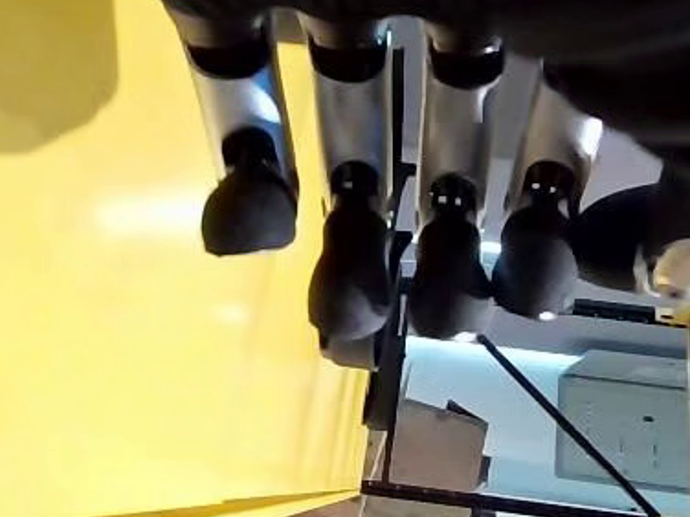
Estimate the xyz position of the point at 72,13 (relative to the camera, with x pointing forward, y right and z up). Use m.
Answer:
(0.158, -0.068, 0.061)

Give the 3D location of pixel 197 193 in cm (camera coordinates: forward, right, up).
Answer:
(23.4, -5.8, 2.5)

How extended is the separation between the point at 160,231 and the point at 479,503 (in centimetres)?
96.8

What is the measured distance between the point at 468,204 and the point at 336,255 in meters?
0.039

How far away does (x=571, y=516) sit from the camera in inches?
37.01

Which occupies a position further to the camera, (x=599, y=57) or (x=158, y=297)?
(x=158, y=297)

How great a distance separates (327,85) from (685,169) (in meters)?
0.086

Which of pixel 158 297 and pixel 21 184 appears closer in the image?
pixel 21 184

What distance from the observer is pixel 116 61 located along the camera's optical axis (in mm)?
178

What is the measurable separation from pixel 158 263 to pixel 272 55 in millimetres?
102

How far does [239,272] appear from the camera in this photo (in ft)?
0.945

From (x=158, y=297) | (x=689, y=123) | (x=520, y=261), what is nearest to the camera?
(x=689, y=123)

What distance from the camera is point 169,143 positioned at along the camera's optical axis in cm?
21.2

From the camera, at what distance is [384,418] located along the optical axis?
863 millimetres

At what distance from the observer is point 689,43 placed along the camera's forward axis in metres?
0.074

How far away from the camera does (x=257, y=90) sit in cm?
14.0

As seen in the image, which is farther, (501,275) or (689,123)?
(501,275)

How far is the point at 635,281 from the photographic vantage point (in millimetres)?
162

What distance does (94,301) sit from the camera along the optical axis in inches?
7.15

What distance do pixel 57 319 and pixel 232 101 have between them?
82mm

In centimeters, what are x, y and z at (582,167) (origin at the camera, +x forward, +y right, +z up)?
(14.3, 6.0, 2.3)

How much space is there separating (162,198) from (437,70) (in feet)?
0.363

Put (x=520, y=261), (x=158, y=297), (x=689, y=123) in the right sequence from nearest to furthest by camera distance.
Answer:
(x=689, y=123) < (x=520, y=261) < (x=158, y=297)
